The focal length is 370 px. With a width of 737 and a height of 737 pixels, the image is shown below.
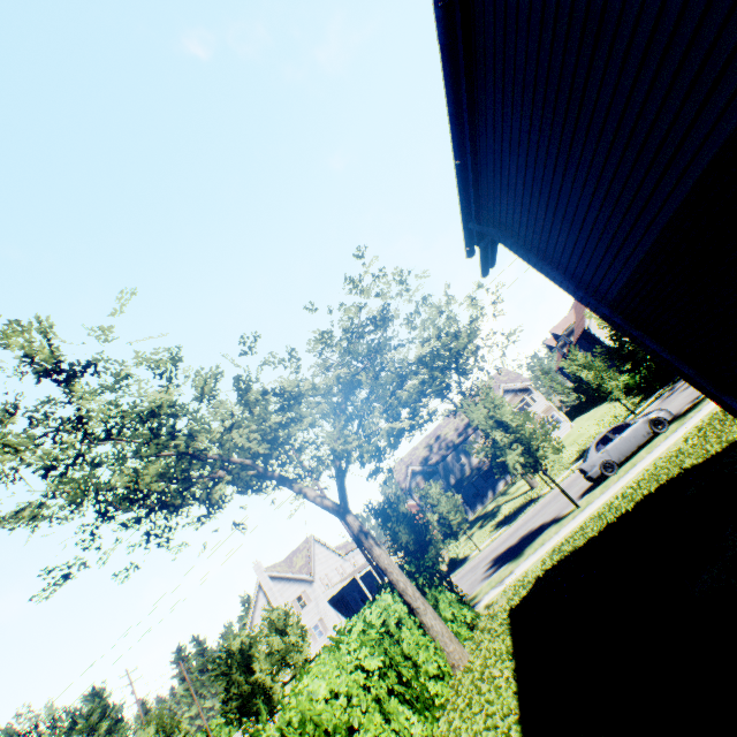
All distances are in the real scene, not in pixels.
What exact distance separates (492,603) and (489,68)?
17.2 m

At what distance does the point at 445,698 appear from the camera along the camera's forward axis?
8.54 m

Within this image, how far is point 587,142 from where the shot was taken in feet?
14.8

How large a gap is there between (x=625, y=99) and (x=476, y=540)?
113 feet

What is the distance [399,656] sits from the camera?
8016 millimetres

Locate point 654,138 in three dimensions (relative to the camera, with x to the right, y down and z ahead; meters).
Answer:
(2.99, -2.40, 3.85)

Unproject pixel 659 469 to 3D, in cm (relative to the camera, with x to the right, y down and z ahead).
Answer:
(1049, 363, 1329)

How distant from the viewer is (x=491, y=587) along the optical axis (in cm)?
1670

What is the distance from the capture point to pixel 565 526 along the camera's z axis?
52.5 ft

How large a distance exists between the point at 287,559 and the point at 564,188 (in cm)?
5504

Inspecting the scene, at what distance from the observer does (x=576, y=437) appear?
119ft

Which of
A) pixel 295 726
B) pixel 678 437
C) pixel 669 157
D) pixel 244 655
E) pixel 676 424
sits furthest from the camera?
pixel 244 655

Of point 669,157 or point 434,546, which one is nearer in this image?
point 669,157

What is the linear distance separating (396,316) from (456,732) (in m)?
11.7

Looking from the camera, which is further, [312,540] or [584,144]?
[312,540]

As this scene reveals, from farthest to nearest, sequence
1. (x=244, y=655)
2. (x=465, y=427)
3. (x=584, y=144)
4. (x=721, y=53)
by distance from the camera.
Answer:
(x=465, y=427) > (x=244, y=655) > (x=584, y=144) > (x=721, y=53)

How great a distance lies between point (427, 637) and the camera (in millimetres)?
10008

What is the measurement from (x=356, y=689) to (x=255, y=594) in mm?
46679

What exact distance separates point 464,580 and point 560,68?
2558 centimetres

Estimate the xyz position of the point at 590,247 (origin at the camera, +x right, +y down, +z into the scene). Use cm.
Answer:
(357, -196, 594)

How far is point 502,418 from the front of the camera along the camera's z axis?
711 inches

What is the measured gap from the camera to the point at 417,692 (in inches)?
312

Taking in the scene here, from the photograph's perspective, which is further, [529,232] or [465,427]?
[465,427]
